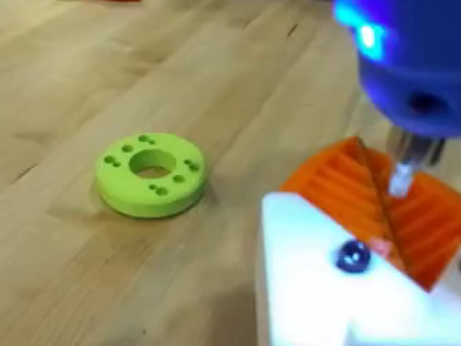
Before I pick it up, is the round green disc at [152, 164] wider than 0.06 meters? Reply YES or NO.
YES
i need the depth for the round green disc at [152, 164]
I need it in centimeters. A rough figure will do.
42 centimeters
